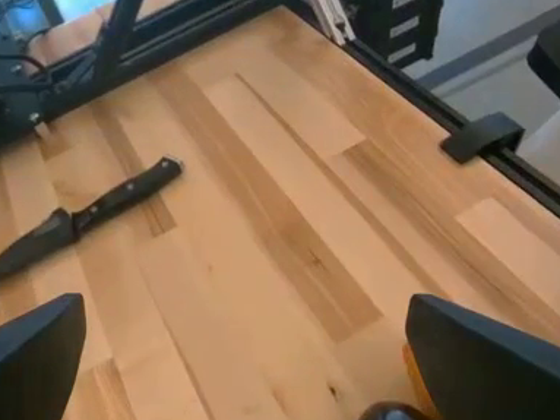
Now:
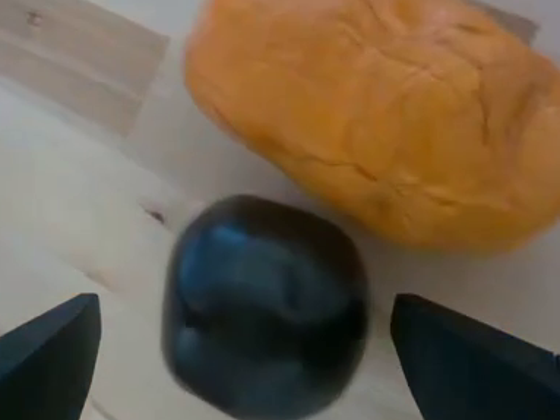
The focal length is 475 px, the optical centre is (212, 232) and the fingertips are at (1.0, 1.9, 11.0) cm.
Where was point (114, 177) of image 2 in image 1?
[318, 359]
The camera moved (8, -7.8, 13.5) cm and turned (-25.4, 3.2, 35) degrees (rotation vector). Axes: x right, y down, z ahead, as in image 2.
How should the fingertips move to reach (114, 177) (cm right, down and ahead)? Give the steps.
Match in image 1: (318, 359)
Lens distortion: small
Corrected for the turn = (318, 359) rotated by (25.4, -3.2, -35) degrees = (283, 81)
Disparity in x = 283 - 114 = 169 px
Pixels from centre = 283 - 212 = 71 px
Depth = (focal length × move right - pixels from centre × move ahead) / disparity = (475 × 8 - 71 × 13.5) / 169 = (3800 - 958.5) / 169 = 2841.5 / 169 = 16.8 cm
Right of the camera = (x - centre x) × depth / focal length = (114 - 212) × 16.8 / 475 = -3.5 cm
Down from the camera = (y - centre y) × depth / focal length = (177 - 232) × 16.8 / 475 = -1.9 cm
Offset = (right, down, depth) - fingertips = (-3.5, -1.9, 16.8) - (1.0, 1.9, 11.0) = (-4.5, -3.8, 5.8) cm
Is that point where the fingertips would close? no
